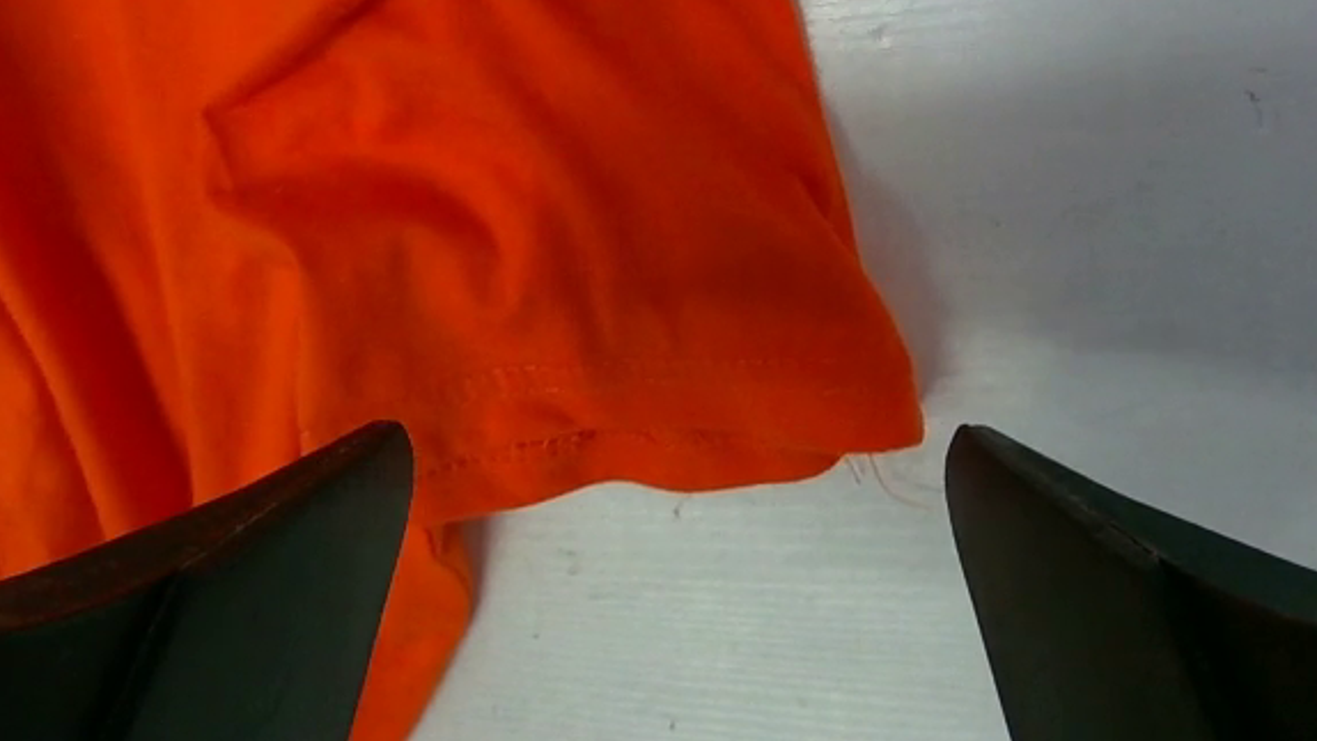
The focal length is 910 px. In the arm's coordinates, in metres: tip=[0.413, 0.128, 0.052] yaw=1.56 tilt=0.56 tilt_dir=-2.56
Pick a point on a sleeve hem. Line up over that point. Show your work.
Sleeve hem: pixel (638, 411)
Going straight down, the gripper lands at: (720, 345)
Error right in the picture ≈ -0.017 m
Error up in the picture ≈ -0.017 m
Picture right, in the arm's axes = (cos(yaw), sin(yaw)) = (cos(1.56), sin(1.56)) = (0.011, 1.000)
Picture up, in the arm's axes = (-sin(yaw), cos(yaw)) = (-1.000, 0.011)
Move = error right × picture right + error up × picture up = -0.017 × (0.011, 1.000) + (-0.017) × (-1.000, 0.011) = (0.017, -0.017) m
New position = tip + move = (0.413, 0.128) + (0.017, -0.017) = (0.430, 0.111) m
Length of the move = √(0.017² + (-0.017)²) = 0.024 m
Already lined up (within 0.02 m)? 0.024 ≥ 0.02, so no
